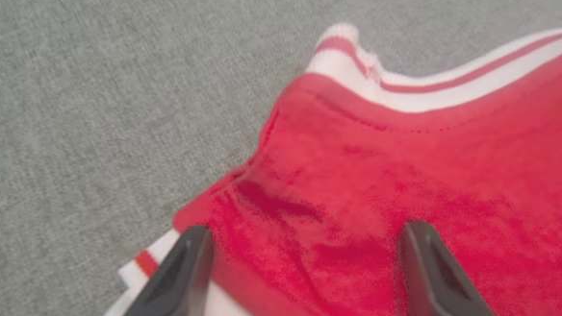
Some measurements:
Say how far the spot at (66, 63) is from the spot at (189, 102).
A) 1.4 inches
B) 0.4 inches
C) 0.8 inches
A) 1.4 inches
Say how far the spot at (69, 77) is from the spot at (130, 200).
A) 2.3 inches
B) 1.1 inches
C) 0.8 inches
D) 1.6 inches
D) 1.6 inches
Say how far the spot at (467, 128) is from the spot at (143, 62).
A) 6.4 inches
B) 3.5 inches
C) 1.9 inches
D) 1.1 inches
B) 3.5 inches
Looking at this photo, what's the depth of the spot at (66, 63)?
A) 27.6 inches
B) 5.2 inches
C) 15.8 inches
D) 9.1 inches
B) 5.2 inches
If I'm looking through this camera, how far away is the spot at (467, 128)?
A) 2.6 inches
B) 4.8 inches
C) 8.7 inches
B) 4.8 inches
How far into the scene is the spot at (179, 66), counting from the camera?
A) 5.3 inches
B) 1.6 inches
C) 2.9 inches
D) 0.9 inches
A) 5.3 inches
